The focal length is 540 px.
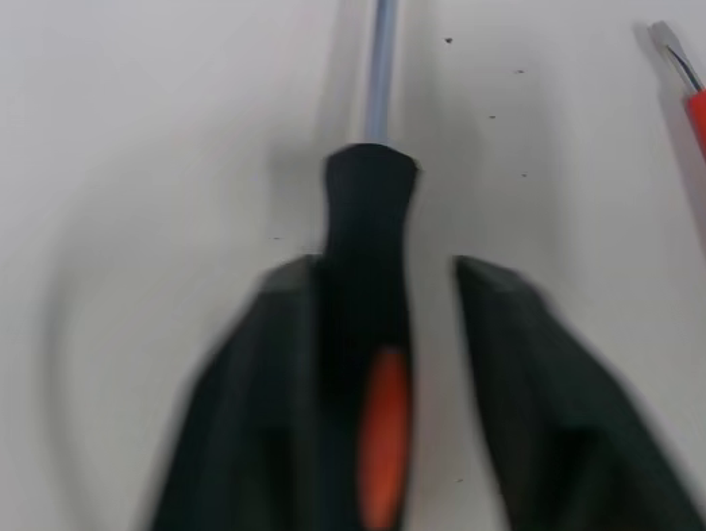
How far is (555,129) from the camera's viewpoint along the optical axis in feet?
0.39

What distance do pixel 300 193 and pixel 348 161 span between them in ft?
0.04

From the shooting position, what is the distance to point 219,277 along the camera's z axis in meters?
0.12

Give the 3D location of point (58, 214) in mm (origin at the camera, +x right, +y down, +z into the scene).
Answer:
(-70, -12, 122)

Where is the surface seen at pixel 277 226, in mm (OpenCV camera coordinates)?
(-17, -9, 118)

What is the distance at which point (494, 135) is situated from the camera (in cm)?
12.0

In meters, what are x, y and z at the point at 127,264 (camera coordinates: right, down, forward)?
(-0.051, 0.000, 0.119)

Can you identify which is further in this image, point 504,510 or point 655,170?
point 655,170

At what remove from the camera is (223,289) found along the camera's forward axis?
0.380 ft

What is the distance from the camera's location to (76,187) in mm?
123

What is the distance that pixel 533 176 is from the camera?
4.63 inches

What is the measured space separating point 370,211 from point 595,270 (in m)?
0.05

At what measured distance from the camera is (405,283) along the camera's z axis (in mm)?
109

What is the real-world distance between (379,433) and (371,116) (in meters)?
0.07

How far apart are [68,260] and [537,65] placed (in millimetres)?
118

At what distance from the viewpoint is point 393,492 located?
3.54 inches

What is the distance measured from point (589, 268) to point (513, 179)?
25mm

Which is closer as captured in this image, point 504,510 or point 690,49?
point 504,510

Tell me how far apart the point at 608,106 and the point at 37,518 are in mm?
154

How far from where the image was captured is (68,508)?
0.11 metres

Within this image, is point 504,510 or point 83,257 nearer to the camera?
point 504,510
